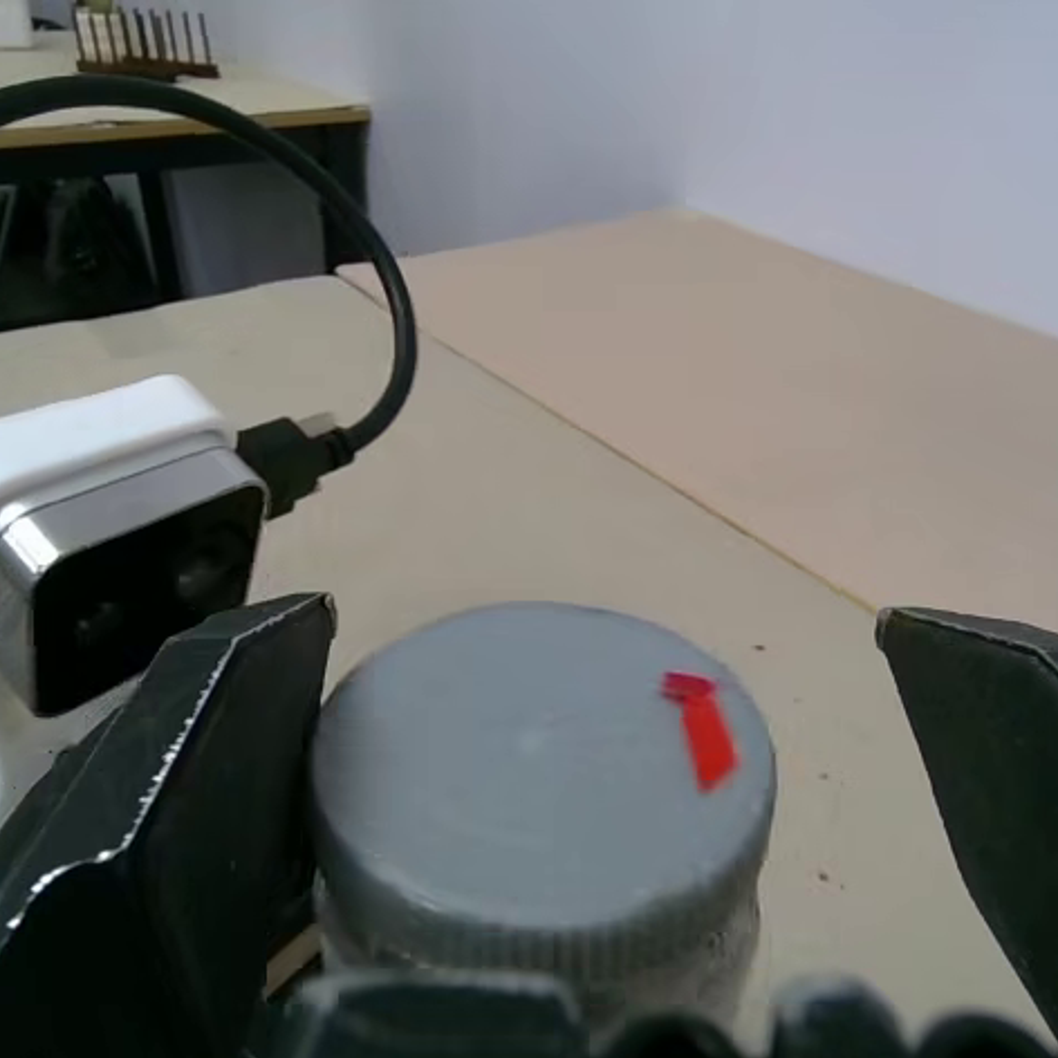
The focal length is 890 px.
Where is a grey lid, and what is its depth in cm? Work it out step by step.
Location: (516, 817)
Opposite edges: (314, 767), (771, 809)
Size in pixels = sqrt((771 - 314)^2 + (809 - 767)^2) = 459 px
Actual size ≈ 4.2 cm
Depth = focal length * actual size / size in pixels = 890 * 4.2 / 459 = 8.1 cm
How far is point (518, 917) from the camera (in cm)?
7.1
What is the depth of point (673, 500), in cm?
41.8
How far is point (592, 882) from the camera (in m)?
0.074
